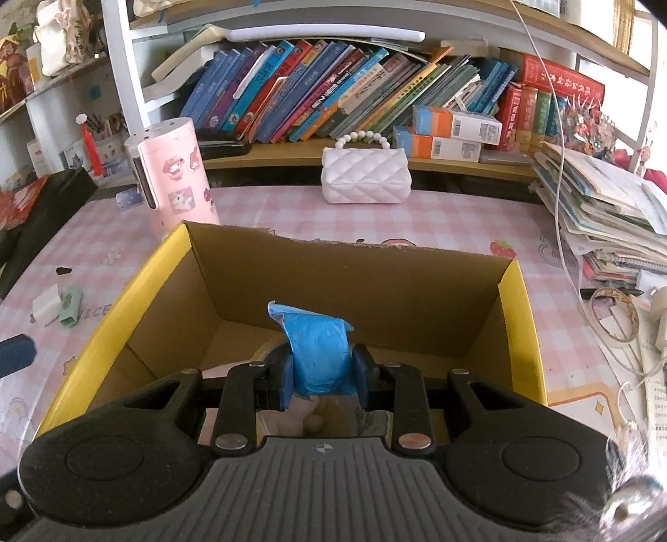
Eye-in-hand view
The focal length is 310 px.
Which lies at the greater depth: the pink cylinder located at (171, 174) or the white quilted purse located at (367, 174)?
white quilted purse
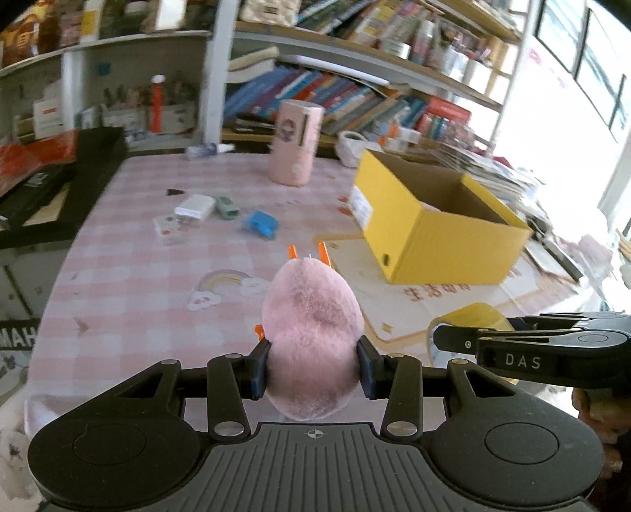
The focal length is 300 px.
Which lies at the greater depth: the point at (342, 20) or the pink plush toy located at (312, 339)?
point at (342, 20)
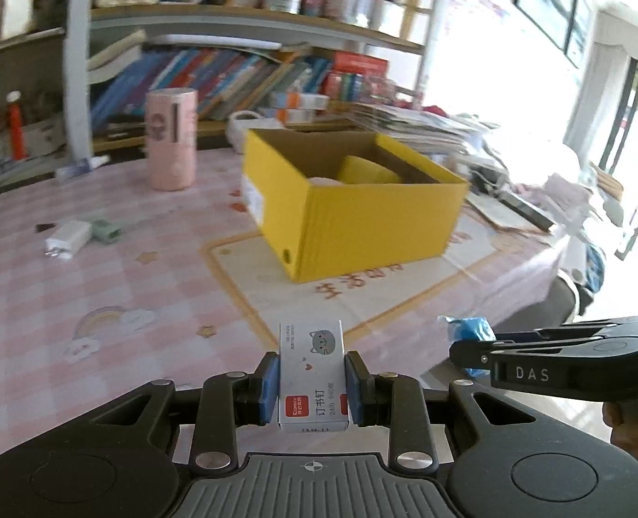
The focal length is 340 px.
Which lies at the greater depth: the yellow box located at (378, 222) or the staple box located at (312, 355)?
yellow box
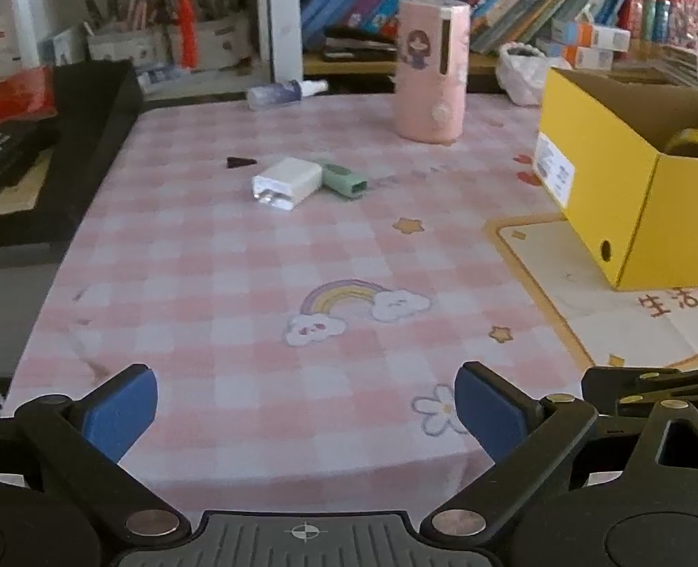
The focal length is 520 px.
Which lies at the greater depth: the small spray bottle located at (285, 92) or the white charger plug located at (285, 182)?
small spray bottle
